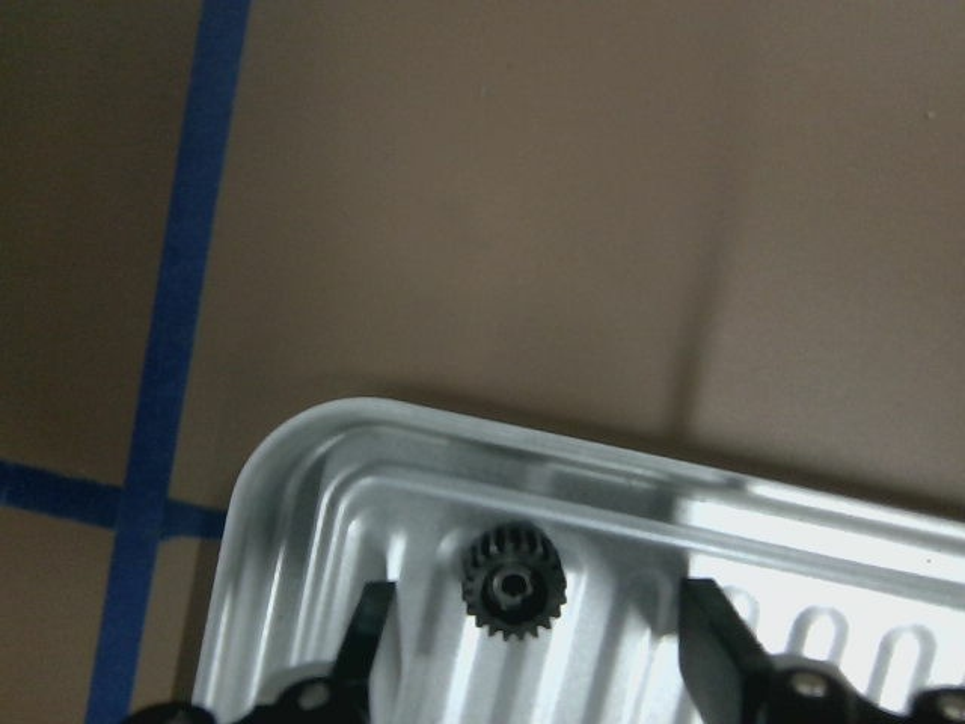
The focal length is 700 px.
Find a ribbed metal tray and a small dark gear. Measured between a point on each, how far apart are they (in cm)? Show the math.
Ribbed metal tray: pixel (364, 490), depth ≈ 14.8 cm
Small dark gear: pixel (514, 581), depth ≈ 14.4 cm
Difference in the image plane ≈ 3.7 cm
Depth difference = 14.8 - 14.4 = 0.4 cm
Straight-line distance = √(difference in the image plane² + depth difference²) = √(3.7² + 0.4²) = 3.7 cm
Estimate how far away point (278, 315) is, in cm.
14.9
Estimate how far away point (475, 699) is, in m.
0.106
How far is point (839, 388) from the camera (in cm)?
14.9
